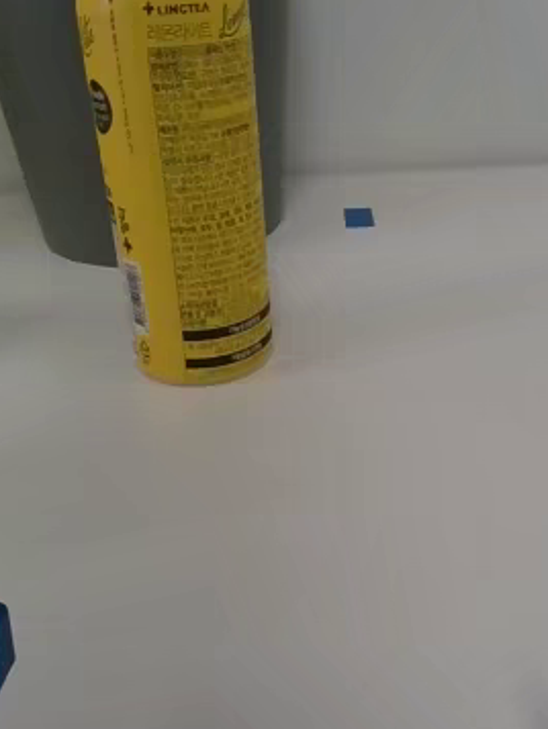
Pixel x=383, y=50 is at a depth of 581 mm.
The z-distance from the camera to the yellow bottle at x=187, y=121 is 293 mm.
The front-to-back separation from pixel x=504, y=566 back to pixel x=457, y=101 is 358 mm.
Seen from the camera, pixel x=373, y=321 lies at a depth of 395 mm.
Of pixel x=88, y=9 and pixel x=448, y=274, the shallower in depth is pixel x=88, y=9.
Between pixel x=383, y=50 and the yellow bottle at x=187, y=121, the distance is 339 mm.
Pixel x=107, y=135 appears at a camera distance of 304 mm.
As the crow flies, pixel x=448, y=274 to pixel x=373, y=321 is 72 mm.
